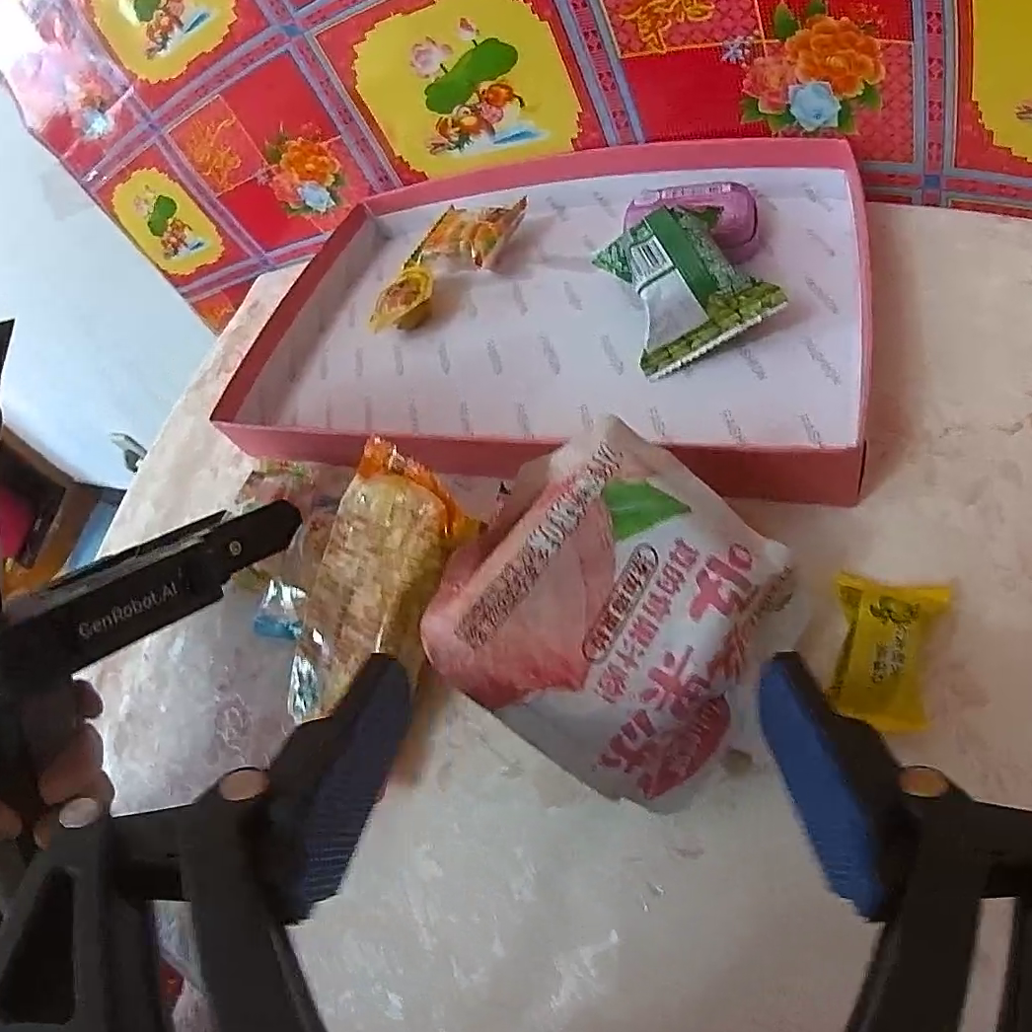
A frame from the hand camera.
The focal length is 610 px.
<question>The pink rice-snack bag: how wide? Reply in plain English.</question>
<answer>The pink rice-snack bag is approximately 67 millimeters in width.</answer>
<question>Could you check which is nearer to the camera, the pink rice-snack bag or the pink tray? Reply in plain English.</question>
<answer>Out of the pink rice-snack bag and the pink tray, closest to the camera is the pink rice-snack bag.</answer>
